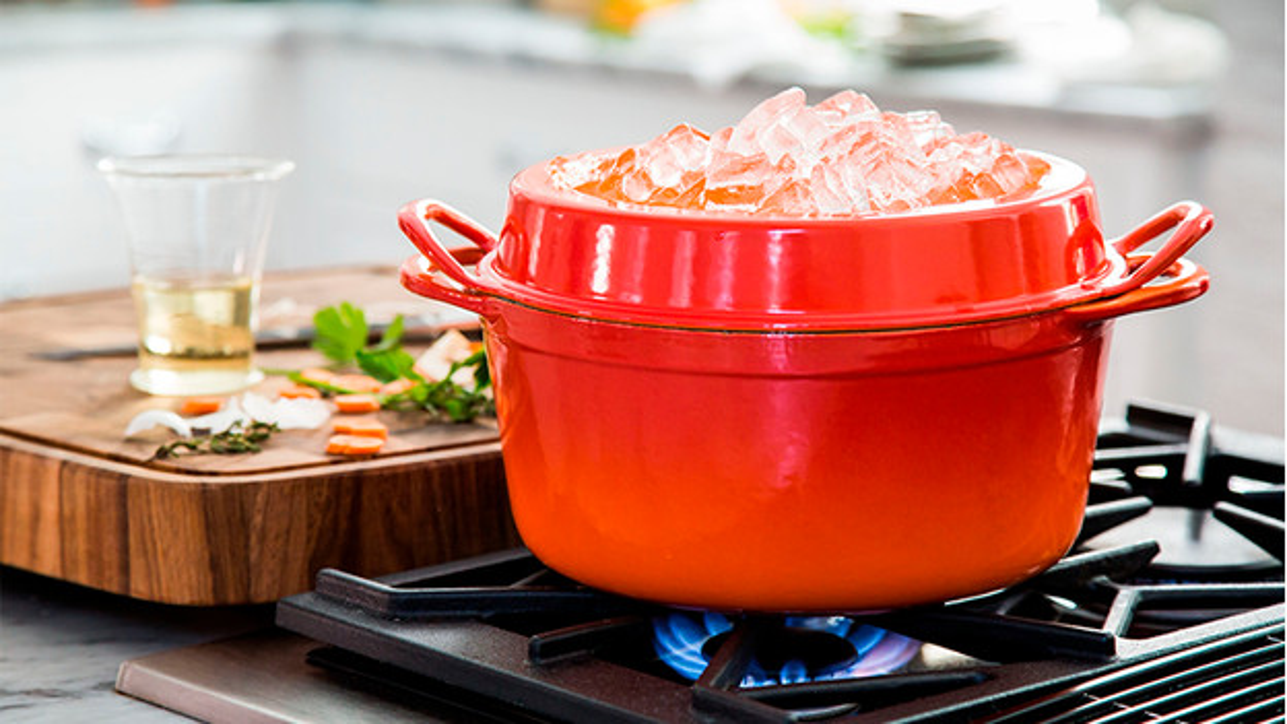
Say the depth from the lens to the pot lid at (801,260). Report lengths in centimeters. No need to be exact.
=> 106 cm
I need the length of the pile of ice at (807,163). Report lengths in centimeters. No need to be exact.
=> 20 cm
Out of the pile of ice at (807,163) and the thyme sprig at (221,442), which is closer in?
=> The pile of ice
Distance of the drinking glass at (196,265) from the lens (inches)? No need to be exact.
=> 57 in
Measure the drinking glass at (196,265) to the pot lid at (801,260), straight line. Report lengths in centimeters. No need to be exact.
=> 50 cm
